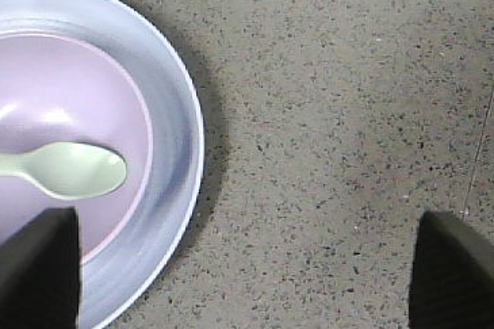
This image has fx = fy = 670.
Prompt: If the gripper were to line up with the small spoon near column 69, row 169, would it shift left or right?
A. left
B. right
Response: A

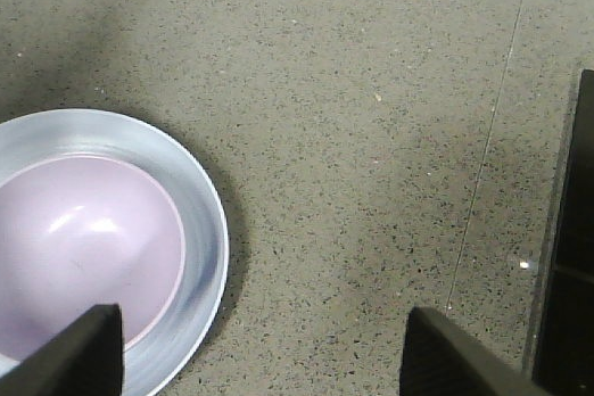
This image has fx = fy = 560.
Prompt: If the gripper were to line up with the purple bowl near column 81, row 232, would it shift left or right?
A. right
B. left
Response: B

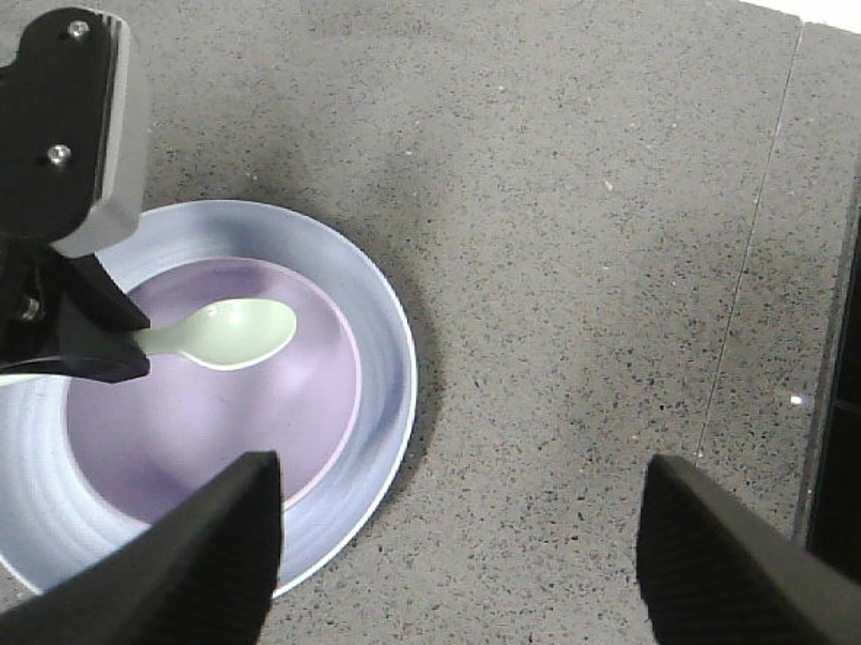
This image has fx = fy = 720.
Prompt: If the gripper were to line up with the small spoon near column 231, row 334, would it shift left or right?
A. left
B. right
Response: A

